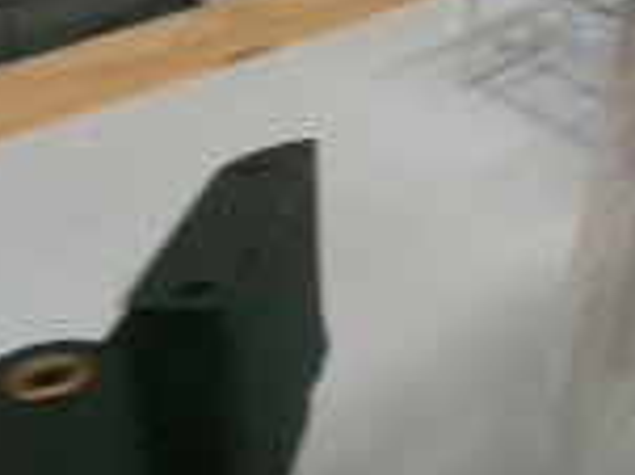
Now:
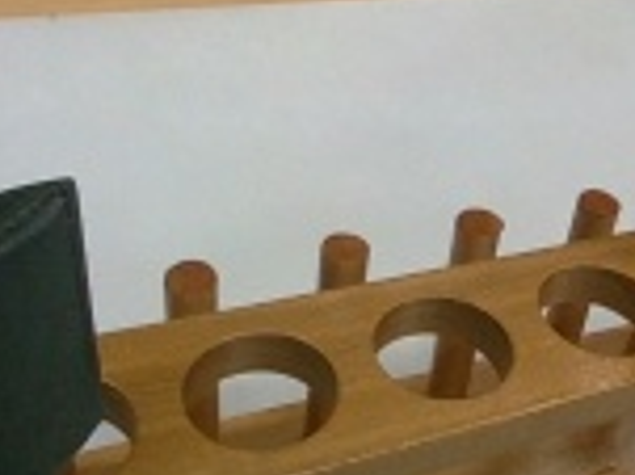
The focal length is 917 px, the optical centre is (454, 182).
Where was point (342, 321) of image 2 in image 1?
out of view
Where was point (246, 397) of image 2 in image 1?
out of view
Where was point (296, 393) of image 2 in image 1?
out of view
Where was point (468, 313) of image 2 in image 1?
out of view
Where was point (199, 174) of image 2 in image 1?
out of view
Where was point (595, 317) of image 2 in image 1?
out of view
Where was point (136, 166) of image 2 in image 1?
out of view
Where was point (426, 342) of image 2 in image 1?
out of view
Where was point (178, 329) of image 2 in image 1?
out of view
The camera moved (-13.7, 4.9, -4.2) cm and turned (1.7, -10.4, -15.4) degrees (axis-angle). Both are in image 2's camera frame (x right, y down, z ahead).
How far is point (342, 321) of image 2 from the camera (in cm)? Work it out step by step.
Match in image 1: out of view, so can't triangulate
Depth ≈ 14.9 cm
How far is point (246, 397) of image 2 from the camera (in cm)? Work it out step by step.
Match in image 1: out of view, so can't triangulate
Depth ≈ 23.8 cm
